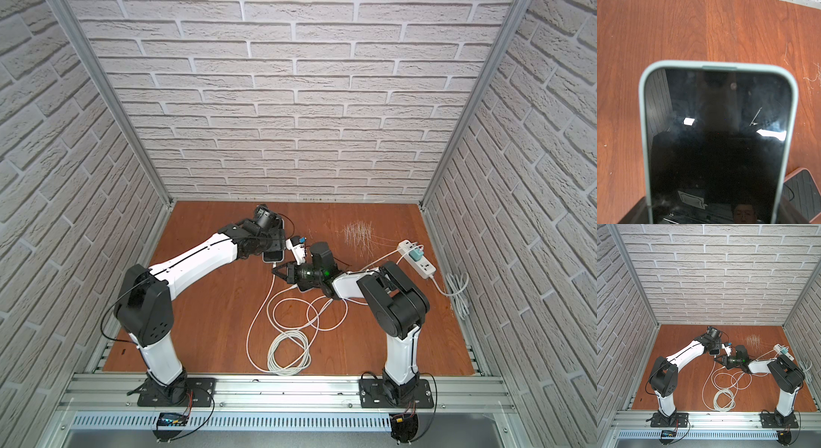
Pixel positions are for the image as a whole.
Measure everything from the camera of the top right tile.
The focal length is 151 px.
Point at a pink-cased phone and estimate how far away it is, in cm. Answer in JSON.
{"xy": [803, 193], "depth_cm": 25.5}
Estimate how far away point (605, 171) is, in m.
0.200
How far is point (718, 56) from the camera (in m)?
0.269
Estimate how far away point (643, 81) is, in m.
0.069
